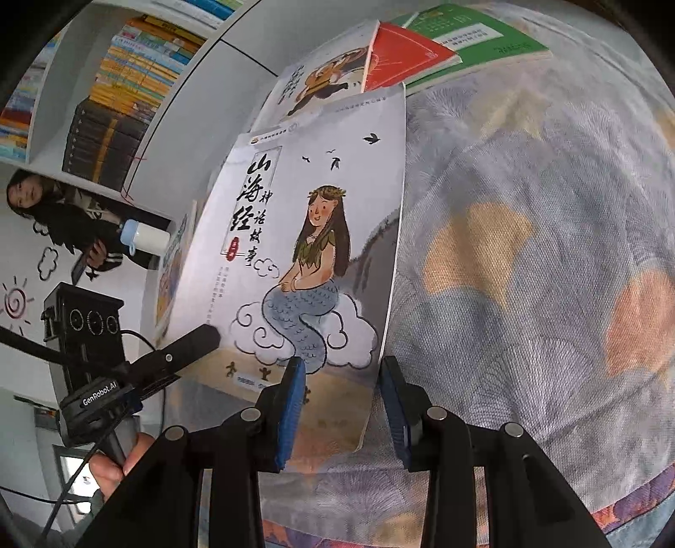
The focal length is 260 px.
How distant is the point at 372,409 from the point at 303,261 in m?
0.101

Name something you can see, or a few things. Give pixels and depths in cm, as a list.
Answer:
- patterned bedspread (527,274): 8.9 cm
- white mermaid-cover book (304,253): 17.0 cm

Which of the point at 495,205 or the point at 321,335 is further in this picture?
the point at 321,335

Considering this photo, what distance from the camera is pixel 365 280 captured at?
0.141 meters

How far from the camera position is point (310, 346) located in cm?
15.1

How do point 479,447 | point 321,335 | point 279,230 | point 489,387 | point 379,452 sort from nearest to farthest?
point 479,447 < point 489,387 < point 379,452 < point 321,335 < point 279,230

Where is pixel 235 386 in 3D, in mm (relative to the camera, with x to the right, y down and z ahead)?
(-74, 66, 166)

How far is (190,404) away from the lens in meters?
0.267

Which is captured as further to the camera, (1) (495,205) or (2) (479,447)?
(1) (495,205)

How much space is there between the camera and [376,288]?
0.452ft

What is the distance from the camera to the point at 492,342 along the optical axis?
0.093m

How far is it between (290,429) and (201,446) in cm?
3.3

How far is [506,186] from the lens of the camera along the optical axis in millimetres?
101

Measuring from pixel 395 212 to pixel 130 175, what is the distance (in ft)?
2.218

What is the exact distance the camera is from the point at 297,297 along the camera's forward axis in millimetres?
165

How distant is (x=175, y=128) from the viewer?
0.389 m

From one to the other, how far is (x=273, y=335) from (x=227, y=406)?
105mm

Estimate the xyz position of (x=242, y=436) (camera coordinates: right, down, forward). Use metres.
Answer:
(-0.029, 0.044, 0.067)
